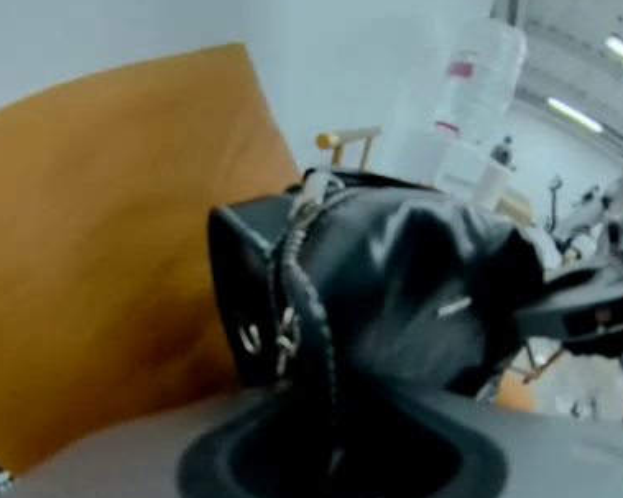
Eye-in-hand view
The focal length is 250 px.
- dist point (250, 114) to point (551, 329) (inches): 15
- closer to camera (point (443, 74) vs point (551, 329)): point (551, 329)
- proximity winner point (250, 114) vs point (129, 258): point (129, 258)
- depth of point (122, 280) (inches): 7
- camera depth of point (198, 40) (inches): 10
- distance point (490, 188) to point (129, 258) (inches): 25
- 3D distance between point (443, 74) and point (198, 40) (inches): 35
